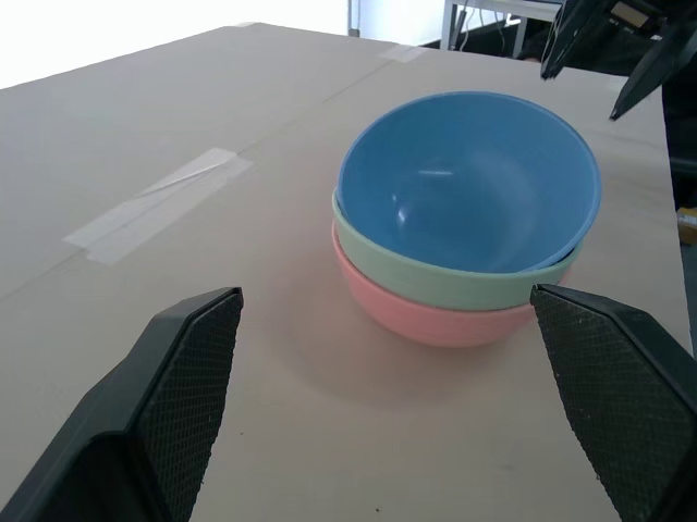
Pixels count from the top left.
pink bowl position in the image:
(425,320)
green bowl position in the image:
(457,285)
